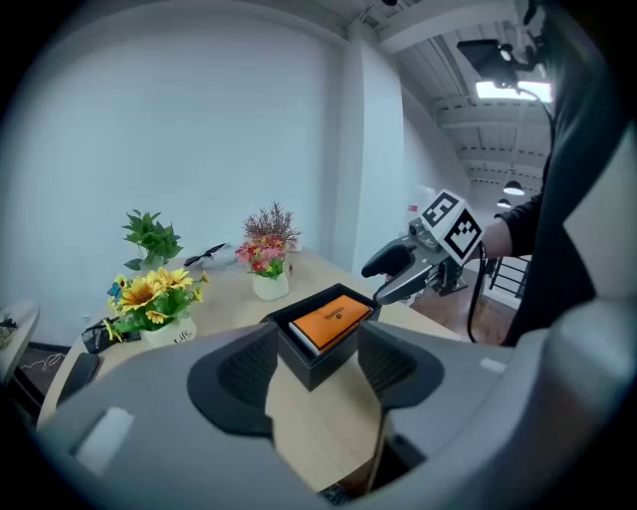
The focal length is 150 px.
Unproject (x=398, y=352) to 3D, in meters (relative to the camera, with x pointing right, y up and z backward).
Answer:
(0.035, -0.044, -0.055)

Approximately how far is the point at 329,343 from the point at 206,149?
1.06m

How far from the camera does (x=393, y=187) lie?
3.631 feet

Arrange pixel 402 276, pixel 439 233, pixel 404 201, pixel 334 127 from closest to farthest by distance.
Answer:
pixel 439 233 < pixel 402 276 < pixel 334 127 < pixel 404 201

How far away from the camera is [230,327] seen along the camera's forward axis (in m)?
0.33

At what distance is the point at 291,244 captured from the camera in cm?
89.7

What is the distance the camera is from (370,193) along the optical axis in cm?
102.2

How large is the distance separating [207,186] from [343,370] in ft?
3.35

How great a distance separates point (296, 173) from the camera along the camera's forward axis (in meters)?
0.97

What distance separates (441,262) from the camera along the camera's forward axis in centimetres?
16.5

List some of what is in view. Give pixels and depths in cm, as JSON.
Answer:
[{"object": "box", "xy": [304, 361], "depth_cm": 18.2}, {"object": "pack", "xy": [332, 320], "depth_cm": 27.5}]

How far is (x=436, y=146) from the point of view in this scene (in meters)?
1.87

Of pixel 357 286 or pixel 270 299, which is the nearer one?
pixel 270 299

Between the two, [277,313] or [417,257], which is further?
[277,313]

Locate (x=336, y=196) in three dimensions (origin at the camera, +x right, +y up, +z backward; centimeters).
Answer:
(15.2, 46.6, -119.3)

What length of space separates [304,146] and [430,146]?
2.29 m

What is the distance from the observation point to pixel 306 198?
106.5 cm

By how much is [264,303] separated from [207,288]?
0.24 m
